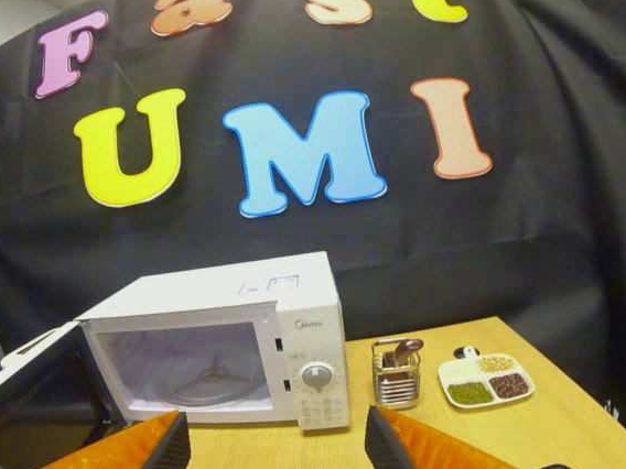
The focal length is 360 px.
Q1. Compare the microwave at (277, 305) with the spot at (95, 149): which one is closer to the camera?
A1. the microwave at (277, 305)

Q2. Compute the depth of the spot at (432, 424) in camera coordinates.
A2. approximately 0.443 m

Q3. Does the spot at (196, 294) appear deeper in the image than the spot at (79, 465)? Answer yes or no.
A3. yes

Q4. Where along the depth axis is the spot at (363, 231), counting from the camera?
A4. approximately 0.814 m

